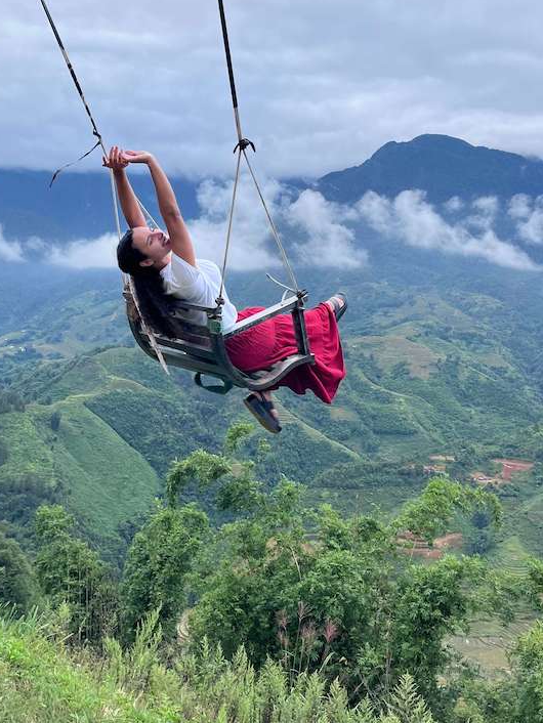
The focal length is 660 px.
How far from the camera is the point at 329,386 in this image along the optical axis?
491cm

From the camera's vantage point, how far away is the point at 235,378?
4.39 metres

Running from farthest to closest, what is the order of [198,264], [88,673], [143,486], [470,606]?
[143,486], [470,606], [88,673], [198,264]

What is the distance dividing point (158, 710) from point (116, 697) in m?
0.37

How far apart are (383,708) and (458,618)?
2910mm

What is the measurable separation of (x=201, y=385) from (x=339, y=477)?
73106 mm

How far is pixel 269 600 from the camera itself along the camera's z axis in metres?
14.6

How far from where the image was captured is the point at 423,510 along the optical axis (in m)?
14.5

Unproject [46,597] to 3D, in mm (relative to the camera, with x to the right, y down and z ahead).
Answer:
(-6347, 6600, 18976)

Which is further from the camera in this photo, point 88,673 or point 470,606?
point 470,606

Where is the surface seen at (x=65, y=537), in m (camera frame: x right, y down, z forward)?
(-6.24, 5.26, 20.19)

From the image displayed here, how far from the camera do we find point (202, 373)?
4.64 m

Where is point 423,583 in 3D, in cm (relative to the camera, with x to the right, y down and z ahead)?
(297, 434, 1376)

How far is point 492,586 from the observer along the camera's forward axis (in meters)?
13.7

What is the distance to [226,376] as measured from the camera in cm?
441

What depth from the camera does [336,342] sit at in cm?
496

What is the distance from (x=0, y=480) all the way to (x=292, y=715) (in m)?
69.5

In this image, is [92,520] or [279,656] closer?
[279,656]

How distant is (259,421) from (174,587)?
13.3 m

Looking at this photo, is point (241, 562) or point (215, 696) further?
point (241, 562)

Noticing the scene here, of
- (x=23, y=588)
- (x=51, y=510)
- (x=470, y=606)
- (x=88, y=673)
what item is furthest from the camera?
(x=23, y=588)

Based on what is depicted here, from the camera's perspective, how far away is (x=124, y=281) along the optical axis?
4.23 metres

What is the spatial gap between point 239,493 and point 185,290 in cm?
1216
